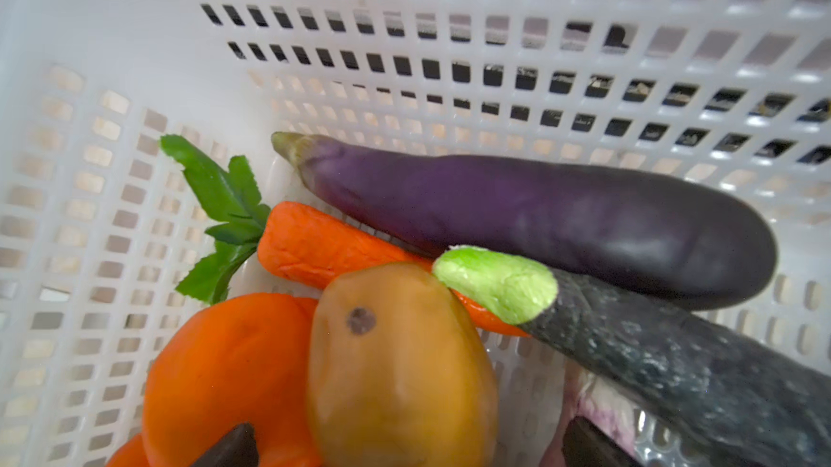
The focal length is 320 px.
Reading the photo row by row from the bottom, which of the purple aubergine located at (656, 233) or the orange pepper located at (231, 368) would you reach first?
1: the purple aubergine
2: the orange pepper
2

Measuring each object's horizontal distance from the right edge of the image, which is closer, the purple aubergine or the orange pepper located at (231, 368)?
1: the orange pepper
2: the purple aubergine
2

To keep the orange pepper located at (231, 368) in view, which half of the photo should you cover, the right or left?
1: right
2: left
1

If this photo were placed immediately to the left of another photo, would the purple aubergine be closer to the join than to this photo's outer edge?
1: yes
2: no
1

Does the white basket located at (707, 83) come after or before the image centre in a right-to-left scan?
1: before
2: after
1

